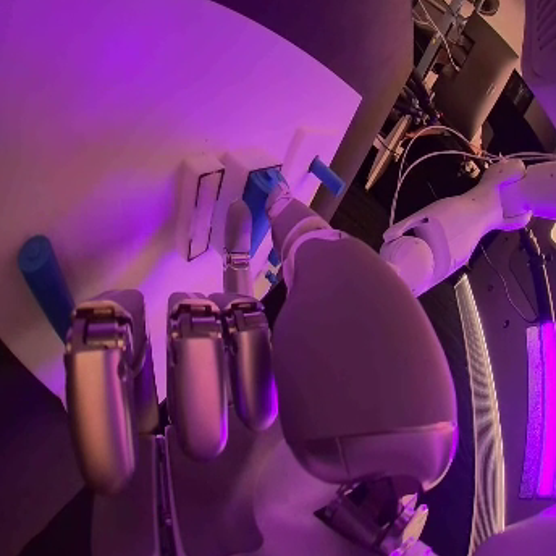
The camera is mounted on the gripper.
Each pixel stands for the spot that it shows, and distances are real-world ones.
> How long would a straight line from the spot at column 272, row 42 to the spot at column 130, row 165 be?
~9.3 cm
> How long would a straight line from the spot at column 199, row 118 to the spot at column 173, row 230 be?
Roughly 5.7 cm in a straight line.
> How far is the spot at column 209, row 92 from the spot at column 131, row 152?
Straight line: 4.3 cm.
